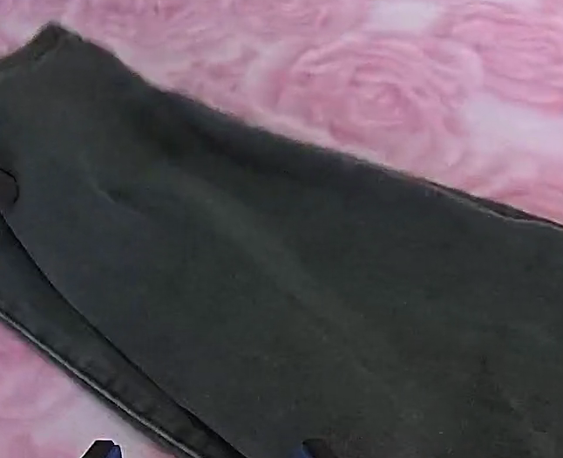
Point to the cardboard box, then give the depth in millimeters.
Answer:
I'd need a view that shows the cardboard box, and this one doesn't.
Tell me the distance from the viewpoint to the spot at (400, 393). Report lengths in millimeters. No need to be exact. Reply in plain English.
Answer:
Approximately 240 millimeters.
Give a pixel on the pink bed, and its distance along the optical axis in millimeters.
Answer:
(551, 78), 373 millimeters
